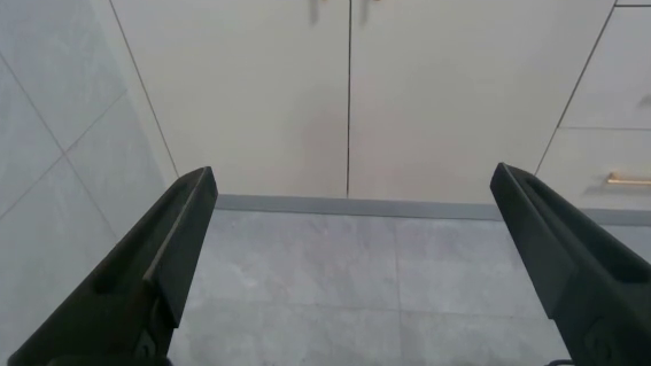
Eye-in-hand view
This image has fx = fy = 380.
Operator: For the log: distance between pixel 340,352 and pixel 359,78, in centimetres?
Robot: 55.1 centimetres
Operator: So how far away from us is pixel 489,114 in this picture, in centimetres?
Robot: 72.6 centimetres
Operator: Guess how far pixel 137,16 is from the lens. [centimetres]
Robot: 63.3 centimetres
